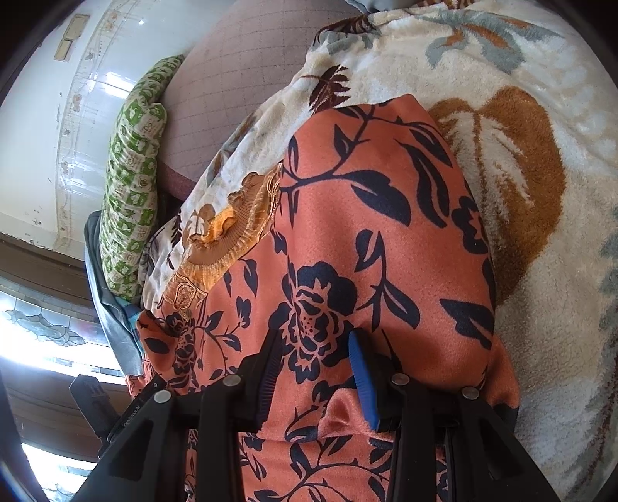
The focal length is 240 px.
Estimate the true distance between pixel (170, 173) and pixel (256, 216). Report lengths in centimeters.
About 34.5 cm.
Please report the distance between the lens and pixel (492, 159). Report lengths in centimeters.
It's about 8.7 cm away.
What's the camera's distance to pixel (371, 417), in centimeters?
That's 6.6 cm.
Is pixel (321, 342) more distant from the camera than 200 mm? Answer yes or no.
No.
